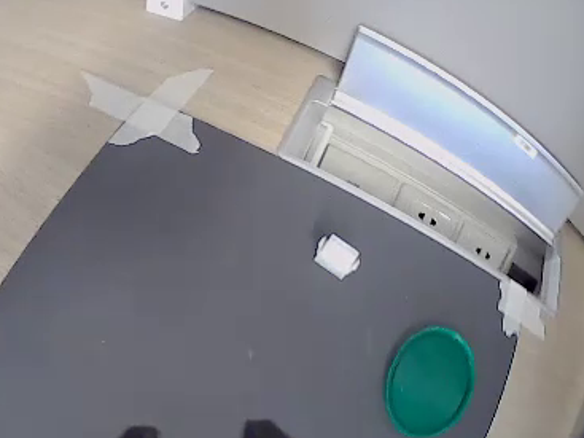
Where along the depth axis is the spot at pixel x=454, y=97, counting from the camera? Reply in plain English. Depth: 35.7 centimeters.
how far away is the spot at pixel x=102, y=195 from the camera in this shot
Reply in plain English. The depth is 29.6 centimeters.
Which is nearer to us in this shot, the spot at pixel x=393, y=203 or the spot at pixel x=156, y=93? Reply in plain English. The spot at pixel x=156, y=93, I think.
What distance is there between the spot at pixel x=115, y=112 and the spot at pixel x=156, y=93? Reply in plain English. Estimated: 4.0 centimeters.
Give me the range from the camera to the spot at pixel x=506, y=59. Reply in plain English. It's 30.6 centimeters away.
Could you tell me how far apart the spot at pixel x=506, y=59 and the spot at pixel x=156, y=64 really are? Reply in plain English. I'd say 32.4 centimeters.
